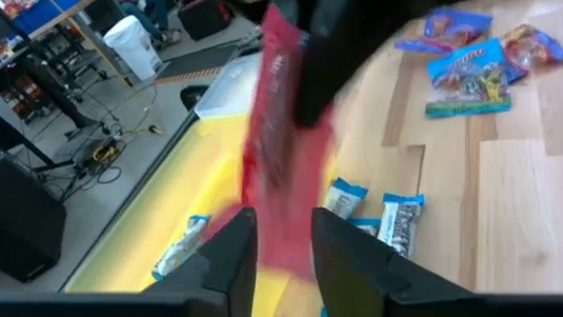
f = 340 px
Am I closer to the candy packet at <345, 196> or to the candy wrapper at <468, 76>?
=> The candy packet.
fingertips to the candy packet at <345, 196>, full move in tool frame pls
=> Right by 7.2 cm / down by 7.8 cm / forward by 18.0 cm.
